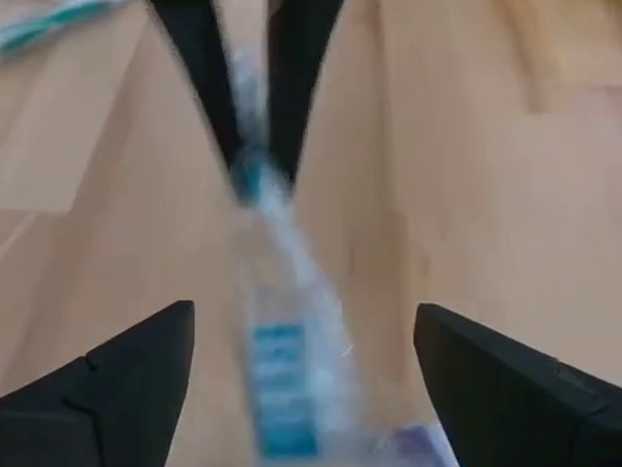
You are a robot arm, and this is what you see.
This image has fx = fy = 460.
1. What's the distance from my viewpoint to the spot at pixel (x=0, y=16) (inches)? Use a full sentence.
From where the picture was taken, the spot at pixel (x=0, y=16) is about 10.2 in away.
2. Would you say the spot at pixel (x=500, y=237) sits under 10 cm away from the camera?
No.
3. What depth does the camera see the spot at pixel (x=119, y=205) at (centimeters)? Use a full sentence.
From the viewpoint of this photo, the spot at pixel (x=119, y=205) is 19.0 cm away.
